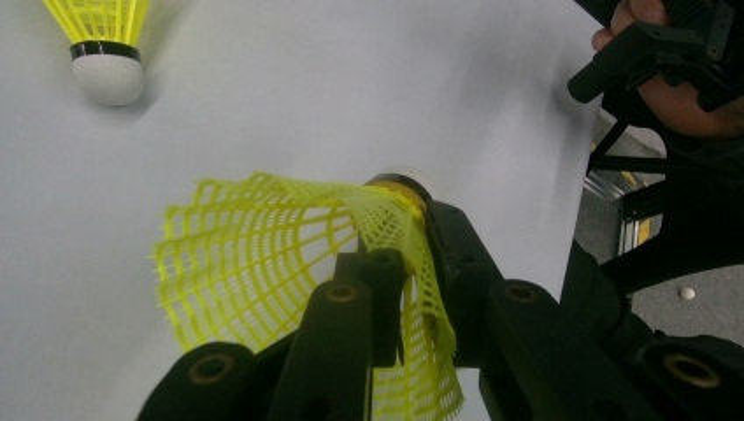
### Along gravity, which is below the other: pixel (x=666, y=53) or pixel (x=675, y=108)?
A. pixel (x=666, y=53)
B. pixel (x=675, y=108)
B

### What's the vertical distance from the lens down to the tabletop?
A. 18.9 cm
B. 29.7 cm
A

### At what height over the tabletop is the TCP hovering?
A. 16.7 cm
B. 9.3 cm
B

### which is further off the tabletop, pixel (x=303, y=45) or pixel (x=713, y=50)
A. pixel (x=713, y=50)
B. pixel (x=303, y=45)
A

